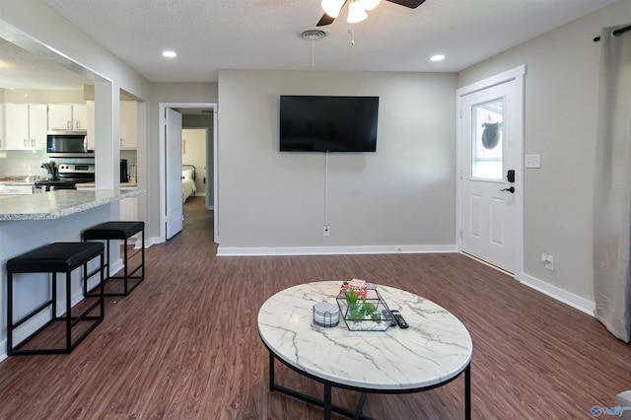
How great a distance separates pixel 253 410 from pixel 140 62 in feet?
13.5

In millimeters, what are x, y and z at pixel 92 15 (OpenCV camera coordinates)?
(-1846, -1609, 2926)

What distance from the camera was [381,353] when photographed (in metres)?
1.40

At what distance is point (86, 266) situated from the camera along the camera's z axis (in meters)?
2.95

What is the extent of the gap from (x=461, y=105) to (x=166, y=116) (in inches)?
168

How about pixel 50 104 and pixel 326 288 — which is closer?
pixel 326 288

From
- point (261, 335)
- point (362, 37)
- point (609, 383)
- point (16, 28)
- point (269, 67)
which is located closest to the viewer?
point (261, 335)

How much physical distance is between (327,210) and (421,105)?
1.91m

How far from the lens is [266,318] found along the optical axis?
1.70 m

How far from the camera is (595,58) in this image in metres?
2.82

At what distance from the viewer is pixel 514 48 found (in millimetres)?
3719

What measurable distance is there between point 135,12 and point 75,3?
1.37 feet

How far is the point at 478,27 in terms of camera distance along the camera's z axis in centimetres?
321

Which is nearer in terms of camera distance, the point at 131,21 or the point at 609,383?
the point at 609,383

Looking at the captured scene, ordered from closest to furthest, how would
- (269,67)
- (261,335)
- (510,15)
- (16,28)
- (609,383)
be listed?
(261,335), (609,383), (16,28), (510,15), (269,67)

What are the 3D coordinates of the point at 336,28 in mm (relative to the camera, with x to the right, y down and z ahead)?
(194, -1663, 3236)

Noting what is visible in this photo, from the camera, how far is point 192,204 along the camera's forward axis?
1045 cm

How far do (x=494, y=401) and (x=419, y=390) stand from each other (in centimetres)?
85

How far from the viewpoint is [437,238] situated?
16.3 ft

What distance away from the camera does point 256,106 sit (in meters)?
4.64

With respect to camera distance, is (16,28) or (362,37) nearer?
(16,28)

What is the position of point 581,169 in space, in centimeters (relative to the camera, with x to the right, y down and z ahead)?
(224, -34, 298)

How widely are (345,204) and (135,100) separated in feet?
10.8
